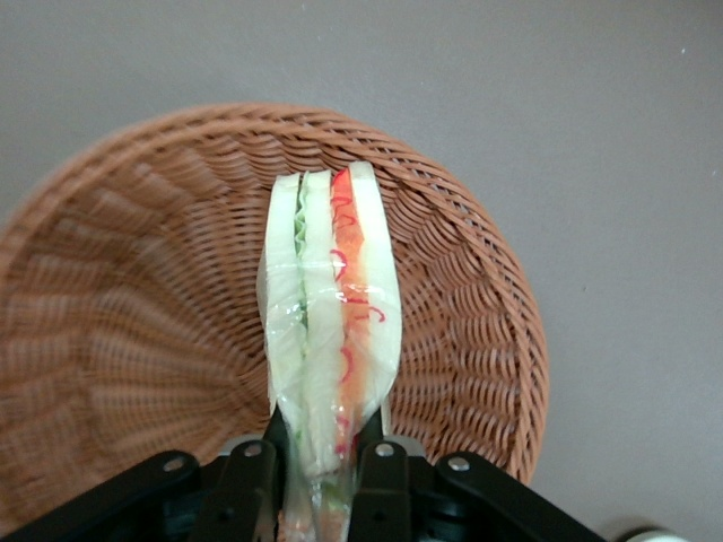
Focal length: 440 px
the spot at column 337, row 445 observed depth (millimeters) = 132
the spot at column 667, row 107 observed depth (millimeters) = 277
the spot at column 250, row 201 observed depth (millimeters) = 249
the spot at column 196, row 52 observed depth (millimeters) = 250
the spot at column 61, row 408 observed depth (millimeters) = 245
the spot at column 617, row 414 observed depth (millimeters) = 296
the spot at column 476, row 223 depth value (millimeters) = 216
3D distance between the spot at column 617, row 414 and the spot at column 196, row 52 (millimeters) = 352
